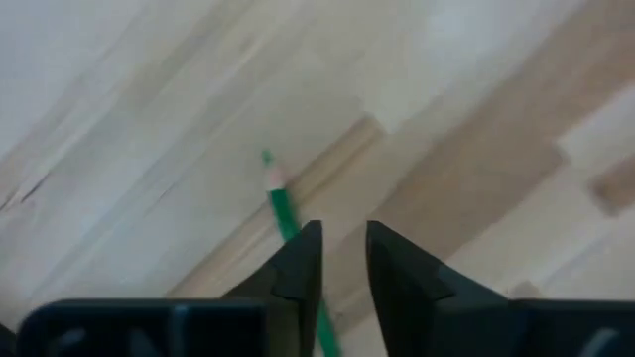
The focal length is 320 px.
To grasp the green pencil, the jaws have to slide left.
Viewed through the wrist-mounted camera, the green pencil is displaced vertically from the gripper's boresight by 1.3 centimeters up.
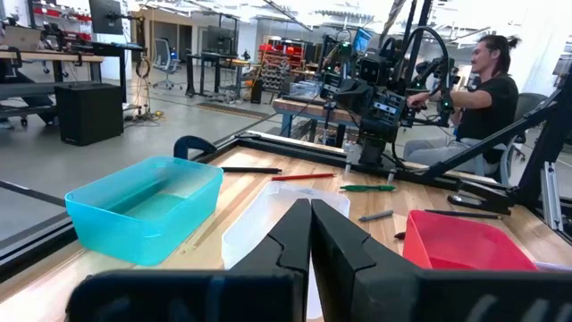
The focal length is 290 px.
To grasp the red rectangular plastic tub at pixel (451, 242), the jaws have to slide right.
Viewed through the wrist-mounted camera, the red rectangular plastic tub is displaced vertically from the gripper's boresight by 20.1 centimeters down.
